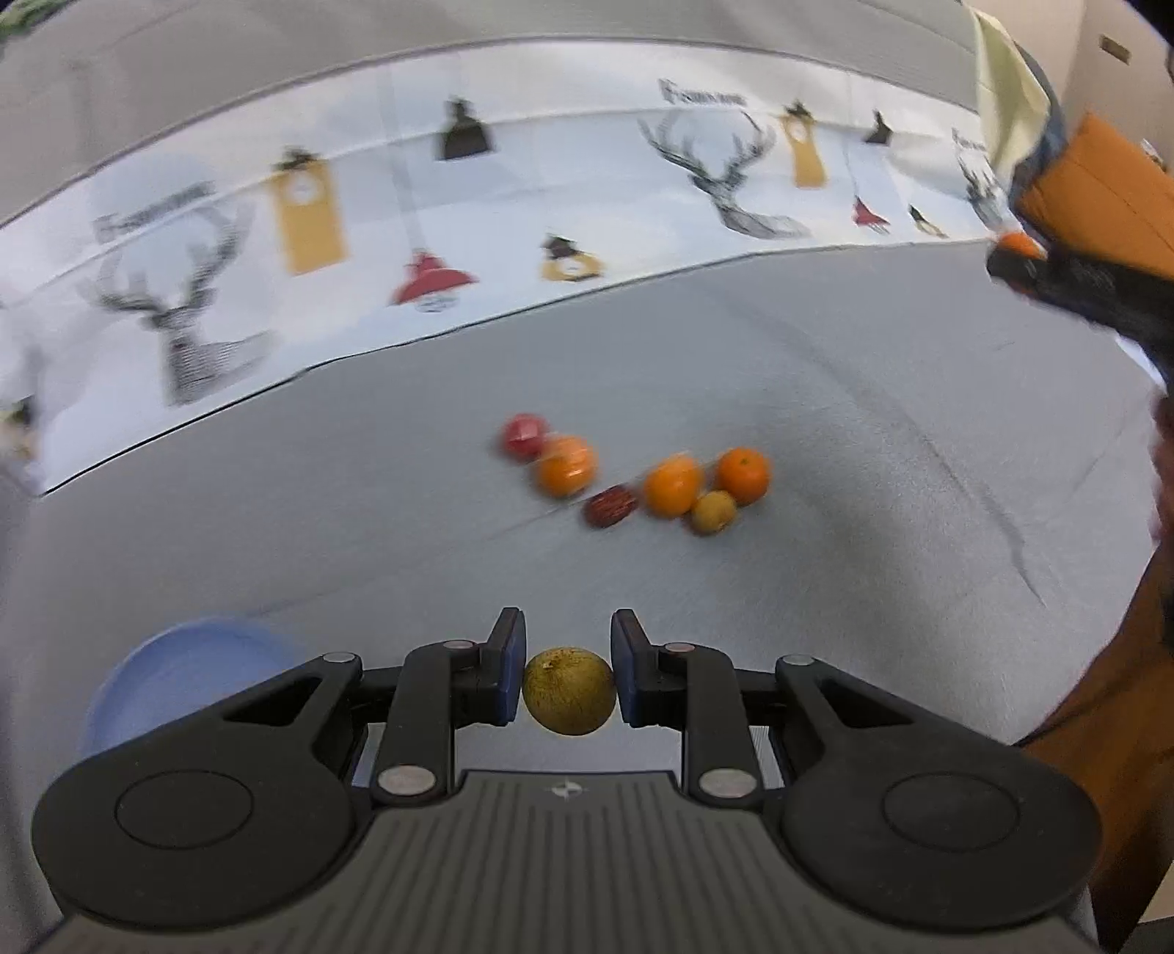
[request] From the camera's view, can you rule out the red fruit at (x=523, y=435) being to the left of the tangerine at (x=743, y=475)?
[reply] no
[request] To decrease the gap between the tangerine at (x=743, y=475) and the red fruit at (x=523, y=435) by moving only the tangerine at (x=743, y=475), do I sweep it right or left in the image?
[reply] left
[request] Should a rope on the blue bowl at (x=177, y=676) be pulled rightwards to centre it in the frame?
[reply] yes
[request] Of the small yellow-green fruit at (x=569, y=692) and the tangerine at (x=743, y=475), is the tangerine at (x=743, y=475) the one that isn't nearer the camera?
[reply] yes
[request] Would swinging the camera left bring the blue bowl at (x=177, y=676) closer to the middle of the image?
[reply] yes
